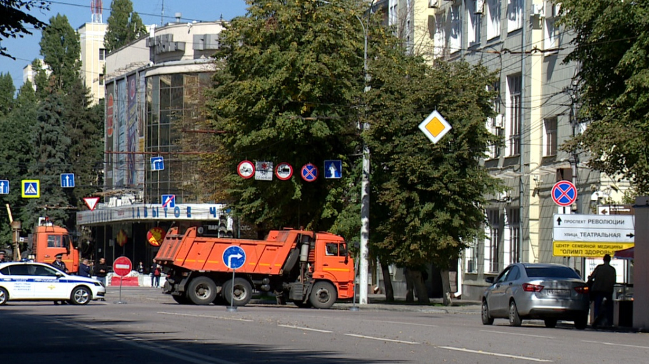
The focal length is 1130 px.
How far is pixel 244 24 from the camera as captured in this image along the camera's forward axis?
4114 cm

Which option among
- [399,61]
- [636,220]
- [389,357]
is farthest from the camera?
[399,61]

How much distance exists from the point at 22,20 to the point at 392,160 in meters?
22.8

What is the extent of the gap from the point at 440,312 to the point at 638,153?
15.6m

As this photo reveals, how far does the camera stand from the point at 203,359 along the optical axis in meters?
13.5

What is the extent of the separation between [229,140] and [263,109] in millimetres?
3230

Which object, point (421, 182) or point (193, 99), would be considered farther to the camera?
point (193, 99)

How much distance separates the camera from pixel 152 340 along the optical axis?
56.0 feet

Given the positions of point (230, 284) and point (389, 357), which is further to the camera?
point (230, 284)

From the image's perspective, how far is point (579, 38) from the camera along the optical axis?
24.2 meters

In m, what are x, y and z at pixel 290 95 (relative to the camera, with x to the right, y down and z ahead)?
(-1.21, -3.09, 40.43)

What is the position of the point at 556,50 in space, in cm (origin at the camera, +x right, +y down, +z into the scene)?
(804, -456, 3938)

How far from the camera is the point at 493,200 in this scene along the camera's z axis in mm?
45410

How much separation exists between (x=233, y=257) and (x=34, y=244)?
3772 cm

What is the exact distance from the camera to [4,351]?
1510cm

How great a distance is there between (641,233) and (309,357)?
15.6 meters

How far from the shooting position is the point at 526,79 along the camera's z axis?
139 feet

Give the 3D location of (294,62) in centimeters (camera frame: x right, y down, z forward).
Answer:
(-106, -421, 3985)

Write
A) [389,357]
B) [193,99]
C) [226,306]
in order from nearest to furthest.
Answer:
[389,357] → [226,306] → [193,99]

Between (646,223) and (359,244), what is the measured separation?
52.6 ft

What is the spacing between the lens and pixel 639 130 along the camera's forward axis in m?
21.7

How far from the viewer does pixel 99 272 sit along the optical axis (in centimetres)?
6228

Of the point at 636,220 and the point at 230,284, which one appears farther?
the point at 230,284
